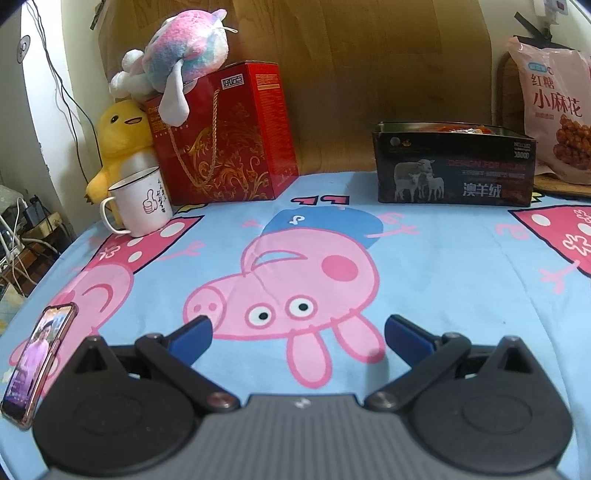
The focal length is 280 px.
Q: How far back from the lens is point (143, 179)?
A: 330 mm, roughly.
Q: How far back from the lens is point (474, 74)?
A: 309 mm, roughly.
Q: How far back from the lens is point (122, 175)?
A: 375 mm, roughly.
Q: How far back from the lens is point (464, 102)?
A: 347 mm, roughly.
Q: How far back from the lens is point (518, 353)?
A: 68 mm, roughly.
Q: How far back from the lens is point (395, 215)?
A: 278 mm, roughly.
